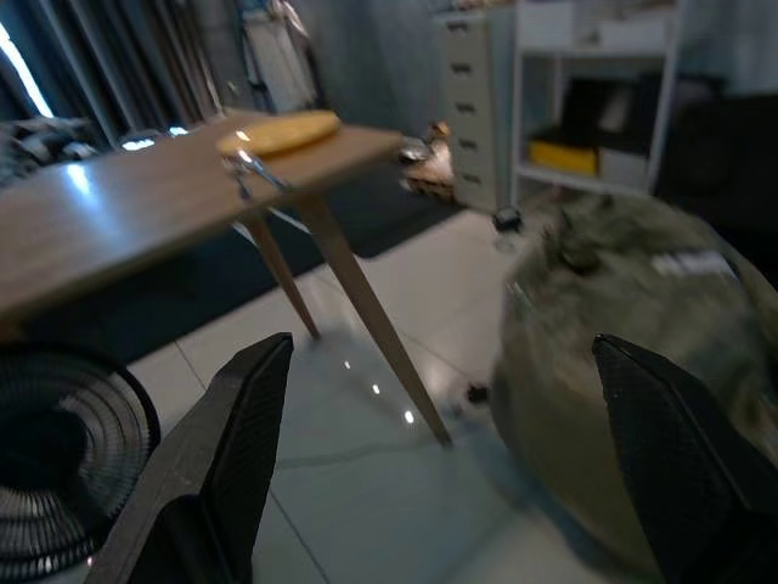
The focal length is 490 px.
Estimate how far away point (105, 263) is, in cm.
55.0
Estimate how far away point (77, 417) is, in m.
0.733
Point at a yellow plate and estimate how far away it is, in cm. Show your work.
Pixel: (280, 134)
Edges: (221, 153), (336, 115)
Apparent size = √((336 − 221)² + (153 − 115)²) = 121 px
Real size ≈ 20.6 cm
Depth = focal length × real size ÷ apparent size = 490 × 20.6 ÷ 121 = 83.4 cm
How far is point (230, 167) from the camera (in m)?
0.775
